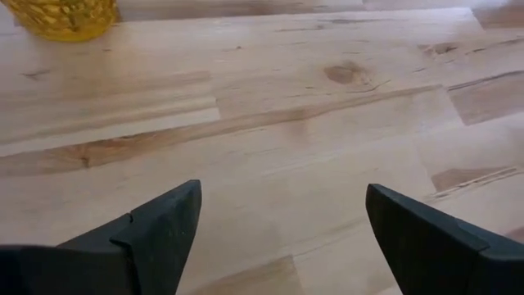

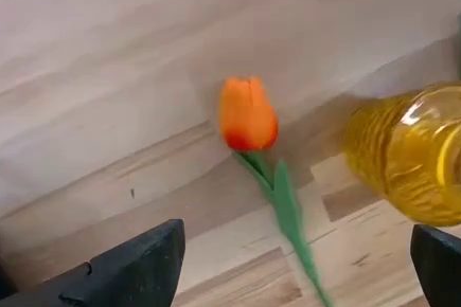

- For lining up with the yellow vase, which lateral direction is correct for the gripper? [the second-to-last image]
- left
